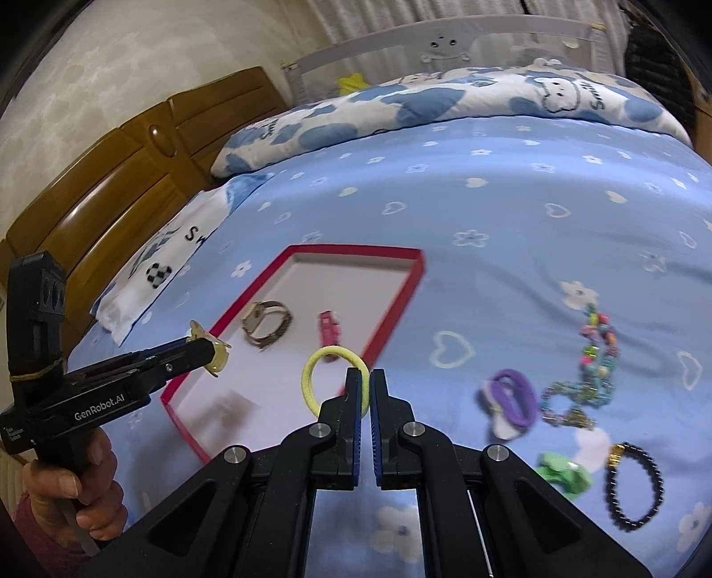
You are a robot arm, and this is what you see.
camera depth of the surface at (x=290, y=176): 73 cm.
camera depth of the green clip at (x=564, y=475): 11 cm.
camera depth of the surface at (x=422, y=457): 6 cm.
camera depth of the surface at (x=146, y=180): 75 cm.
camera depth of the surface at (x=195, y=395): 27 cm.
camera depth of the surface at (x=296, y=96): 133 cm.
